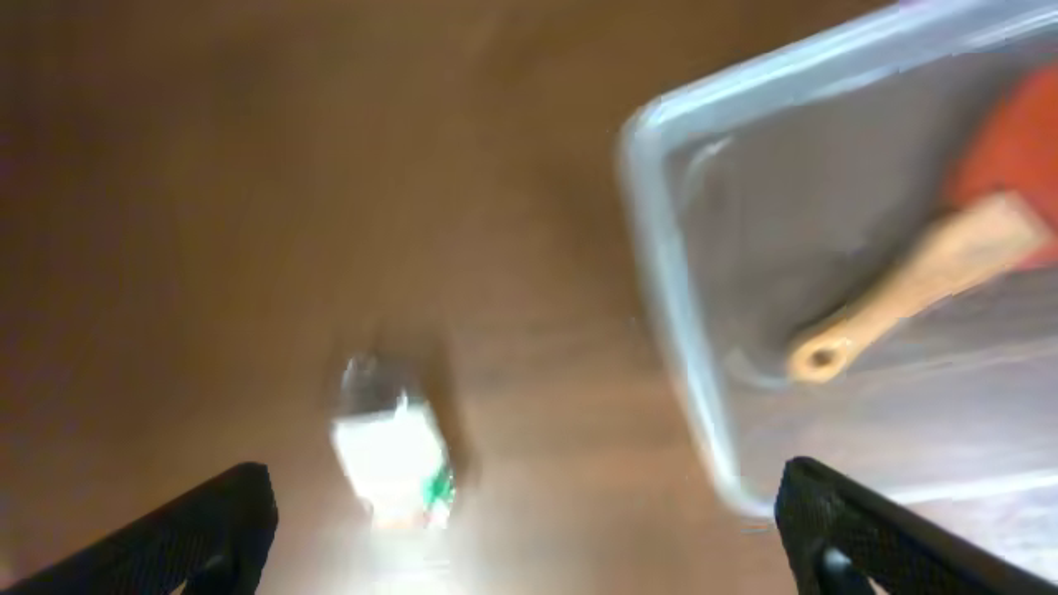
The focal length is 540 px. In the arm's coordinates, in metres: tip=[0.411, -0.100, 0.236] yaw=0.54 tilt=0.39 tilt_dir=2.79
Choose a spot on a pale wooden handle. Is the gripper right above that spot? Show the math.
Pale wooden handle: at (989, 237)
Going straight down, the gripper lands at: (629, 294)
Error right in the image ≈ 0.174 m
Error up in the image ≈ 0.041 m
Image right, in the arm's axes = (cos(yaw), sin(yaw)) = (cos(0.54), sin(0.54)) = (0.858, 0.514)
Image up, in the arm's axes = (-sin(yaw), cos(yaw)) = (-0.514, 0.858)
Move = error right × image right + error up × image up = 0.174 × (0.858, 0.514) + 0.041 × (-0.514, 0.858) = (0.128, 0.125) m
Target = tip + move = (0.411, -0.100) + (0.128, 0.125) = (0.539, 0.025) m
Length of the move = √(0.128² + 0.125²) = 0.179 m
Lined up (within 0.02 m)? 0.179 ≥ 0.02, so no
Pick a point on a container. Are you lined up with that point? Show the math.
Container: at (787, 157)
Going straight down, the gripper lands at: (629, 294)
Error right in the image ≈ 0.082 m
Error up in the image ≈ 0.081 m
Image right, in the arm's axes = (cos(yaw), sin(yaw)) = (cos(0.54), sin(0.54)) = (0.858, 0.514)
Image up, in the arm's axes = (-sin(yaw), cos(yaw)) = (-0.514, 0.858)
Move = error right × image right + error up × image up = 0.082 × (0.858, 0.514) + 0.081 × (-0.514, 0.858) = (0.029, 0.112) m
Target = tip + move = (0.411, -0.100) + (0.029, 0.112) = (0.440, 0.012) m
Length of the move = √(0.029² + 0.112²) = 0.116 m
Lined up (within 0.02 m)? 0.116 ≥ 0.02, so no
